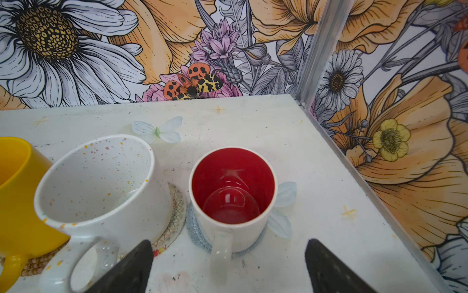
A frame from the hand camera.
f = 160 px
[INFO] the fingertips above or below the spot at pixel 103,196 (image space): Below.
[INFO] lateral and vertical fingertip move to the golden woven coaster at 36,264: Left by 212 mm, down by 94 mm.
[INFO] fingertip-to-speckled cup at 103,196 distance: 180 mm.
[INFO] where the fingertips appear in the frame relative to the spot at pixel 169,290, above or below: Above.
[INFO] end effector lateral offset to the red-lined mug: Right by 7 mm.
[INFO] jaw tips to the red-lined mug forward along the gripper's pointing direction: 118 mm.
